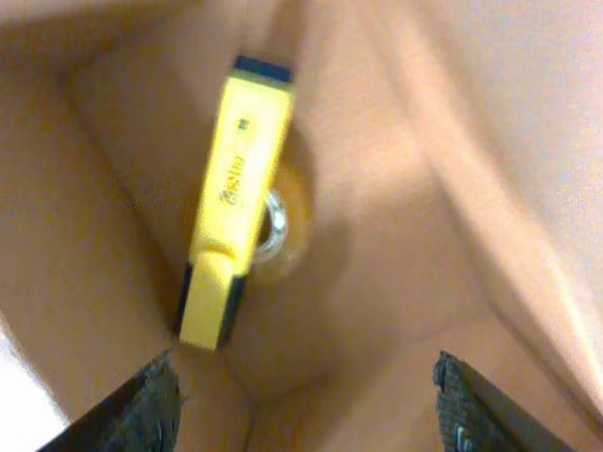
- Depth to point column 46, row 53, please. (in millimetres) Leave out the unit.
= 170
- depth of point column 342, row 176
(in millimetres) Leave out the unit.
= 207
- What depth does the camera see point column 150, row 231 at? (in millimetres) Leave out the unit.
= 218
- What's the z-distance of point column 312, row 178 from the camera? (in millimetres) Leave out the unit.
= 208
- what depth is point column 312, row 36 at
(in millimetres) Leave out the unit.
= 192
